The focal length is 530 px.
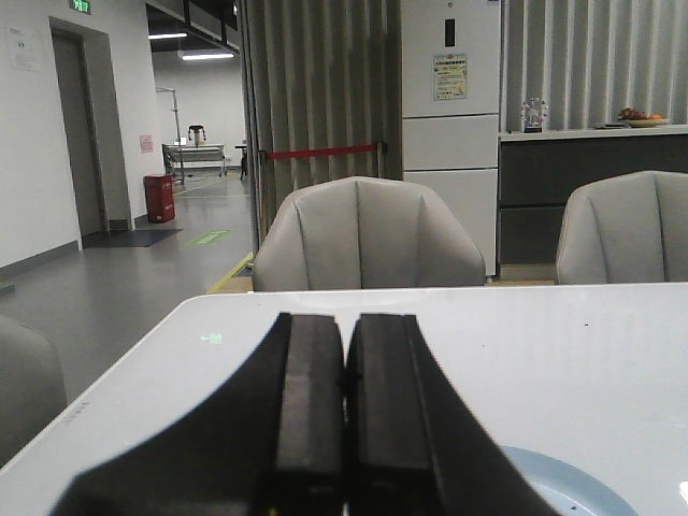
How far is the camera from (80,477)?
0.064m

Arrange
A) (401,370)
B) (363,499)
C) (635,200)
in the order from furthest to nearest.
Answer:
(635,200)
(401,370)
(363,499)

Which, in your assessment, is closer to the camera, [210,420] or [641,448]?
[210,420]

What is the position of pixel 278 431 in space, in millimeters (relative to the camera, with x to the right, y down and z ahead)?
(-10, 29, 77)

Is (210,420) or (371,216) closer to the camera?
(210,420)

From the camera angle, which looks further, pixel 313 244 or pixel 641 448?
pixel 313 244

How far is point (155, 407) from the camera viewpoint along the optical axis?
56.4 cm

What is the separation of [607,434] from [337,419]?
0.483 meters

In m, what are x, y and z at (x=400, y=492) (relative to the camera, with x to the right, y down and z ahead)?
(0.007, 0.034, 0.070)

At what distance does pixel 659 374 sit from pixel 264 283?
0.694 meters

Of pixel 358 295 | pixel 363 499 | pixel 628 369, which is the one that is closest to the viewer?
pixel 363 499

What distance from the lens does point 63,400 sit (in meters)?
0.738

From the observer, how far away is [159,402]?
0.574 m

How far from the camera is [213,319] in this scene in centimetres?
82.1

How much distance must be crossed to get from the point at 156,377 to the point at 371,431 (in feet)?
2.026

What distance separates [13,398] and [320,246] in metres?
0.638

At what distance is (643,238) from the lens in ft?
3.444

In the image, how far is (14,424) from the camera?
646mm

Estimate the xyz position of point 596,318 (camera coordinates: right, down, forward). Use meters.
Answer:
(0.357, 0.120, 0.755)

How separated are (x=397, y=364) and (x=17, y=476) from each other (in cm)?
50.1

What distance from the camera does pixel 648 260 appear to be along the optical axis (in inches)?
41.10

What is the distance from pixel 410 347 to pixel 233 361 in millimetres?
604

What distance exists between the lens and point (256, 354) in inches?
3.77
